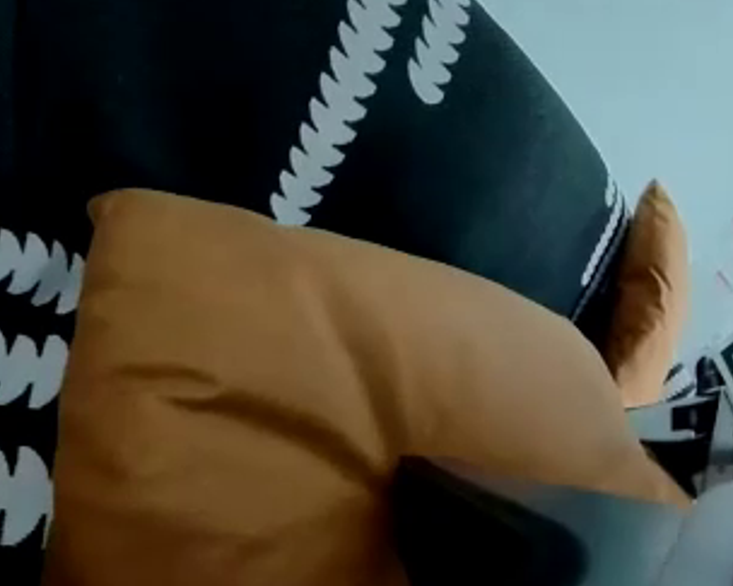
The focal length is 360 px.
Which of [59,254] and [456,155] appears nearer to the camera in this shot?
[59,254]

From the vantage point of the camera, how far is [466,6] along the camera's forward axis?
276 millimetres

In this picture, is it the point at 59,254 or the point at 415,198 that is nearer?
the point at 59,254

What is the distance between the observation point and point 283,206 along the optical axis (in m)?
0.268

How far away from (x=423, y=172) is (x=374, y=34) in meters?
0.122

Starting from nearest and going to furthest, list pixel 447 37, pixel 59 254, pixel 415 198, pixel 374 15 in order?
pixel 59 254, pixel 374 15, pixel 447 37, pixel 415 198

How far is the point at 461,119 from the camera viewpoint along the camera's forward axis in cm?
32.1

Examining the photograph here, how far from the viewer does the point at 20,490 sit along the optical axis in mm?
90

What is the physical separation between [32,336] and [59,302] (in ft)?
0.090

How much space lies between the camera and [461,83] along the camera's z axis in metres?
0.302

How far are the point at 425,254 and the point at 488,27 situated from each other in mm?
215

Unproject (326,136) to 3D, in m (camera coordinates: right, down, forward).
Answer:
(-0.023, -0.113, 0.256)

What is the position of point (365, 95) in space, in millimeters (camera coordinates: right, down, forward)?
(7, -142, 256)

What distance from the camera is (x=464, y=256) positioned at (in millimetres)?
426

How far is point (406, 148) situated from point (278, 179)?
0.113 m

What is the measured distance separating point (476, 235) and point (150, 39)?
0.357 metres

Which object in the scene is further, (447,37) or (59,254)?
(447,37)

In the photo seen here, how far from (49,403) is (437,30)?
0.360m

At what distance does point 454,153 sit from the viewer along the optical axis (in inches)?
13.21

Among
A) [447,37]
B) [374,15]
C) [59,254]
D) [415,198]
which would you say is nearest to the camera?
[59,254]

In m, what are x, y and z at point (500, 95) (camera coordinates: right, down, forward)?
(0.134, -0.177, 0.338)

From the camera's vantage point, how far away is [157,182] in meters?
0.196

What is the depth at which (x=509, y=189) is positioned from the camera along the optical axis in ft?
1.345
